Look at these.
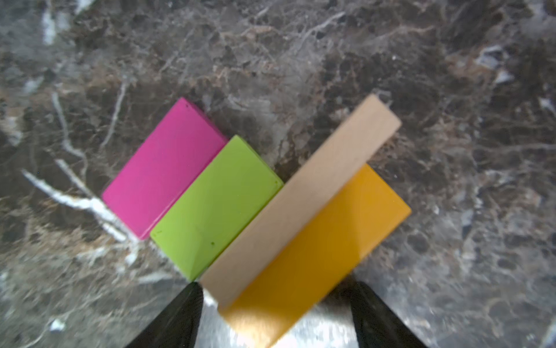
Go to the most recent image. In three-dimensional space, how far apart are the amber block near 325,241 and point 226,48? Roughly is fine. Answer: About 10 cm.
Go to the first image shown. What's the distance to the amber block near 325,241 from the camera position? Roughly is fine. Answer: The amber block near 325,241 sits about 8 cm away.
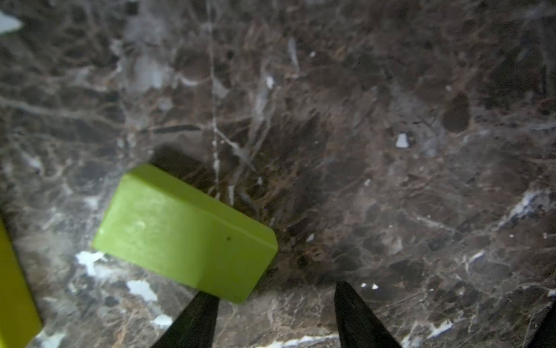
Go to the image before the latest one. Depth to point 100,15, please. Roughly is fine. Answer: Point 100,15 sits about 11 cm away.
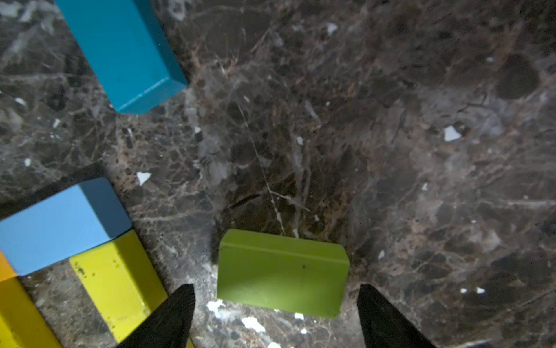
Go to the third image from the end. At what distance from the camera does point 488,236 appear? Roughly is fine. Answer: Looks like 9 cm.
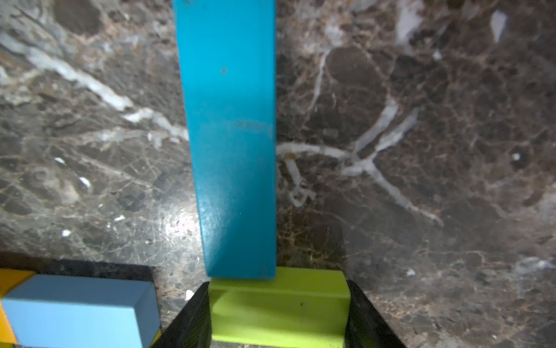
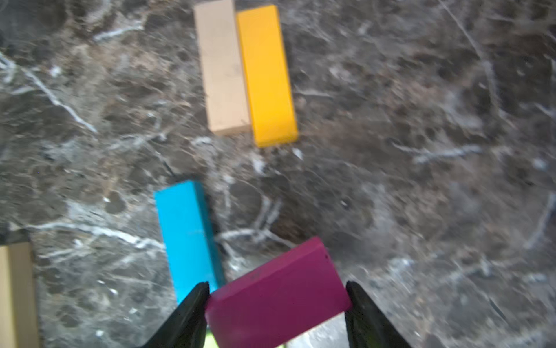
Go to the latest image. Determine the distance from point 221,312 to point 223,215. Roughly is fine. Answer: They're about 7 cm apart.
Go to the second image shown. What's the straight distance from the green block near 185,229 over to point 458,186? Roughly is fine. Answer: roughly 14 cm
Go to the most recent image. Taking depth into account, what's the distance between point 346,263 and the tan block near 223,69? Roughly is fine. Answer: The distance is about 16 cm.
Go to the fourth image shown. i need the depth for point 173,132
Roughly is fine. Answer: That's 8 cm.
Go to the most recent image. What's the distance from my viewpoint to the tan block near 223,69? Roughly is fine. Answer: Somewhere near 14 cm.
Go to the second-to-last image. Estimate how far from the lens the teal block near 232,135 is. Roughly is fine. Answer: 6 cm or so.
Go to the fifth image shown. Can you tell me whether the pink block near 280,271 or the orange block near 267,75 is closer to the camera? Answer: The pink block is closer to the camera.
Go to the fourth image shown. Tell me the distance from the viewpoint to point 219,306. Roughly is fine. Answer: Somewhere near 8 cm.
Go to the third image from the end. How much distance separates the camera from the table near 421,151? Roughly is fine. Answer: Its depth is about 9 cm.
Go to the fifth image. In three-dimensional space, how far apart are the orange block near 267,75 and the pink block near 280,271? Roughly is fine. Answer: That's roughly 12 cm.
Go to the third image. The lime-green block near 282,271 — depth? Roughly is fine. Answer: Around 9 cm.
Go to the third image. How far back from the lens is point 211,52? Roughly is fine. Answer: Estimated at 9 cm.
